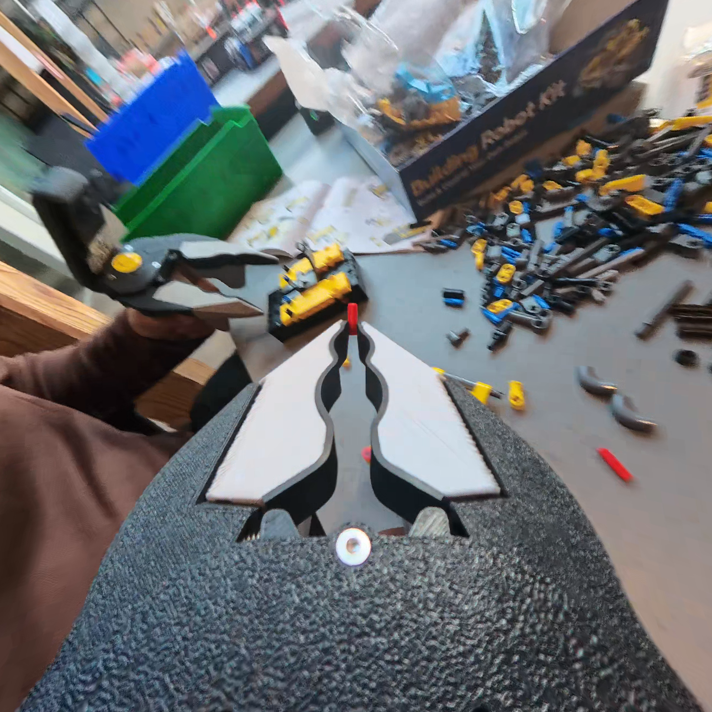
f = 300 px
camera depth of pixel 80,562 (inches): 9
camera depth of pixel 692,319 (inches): 6
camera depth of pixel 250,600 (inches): 2
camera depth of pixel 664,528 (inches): 5
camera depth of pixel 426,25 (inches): 15
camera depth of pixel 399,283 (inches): 11
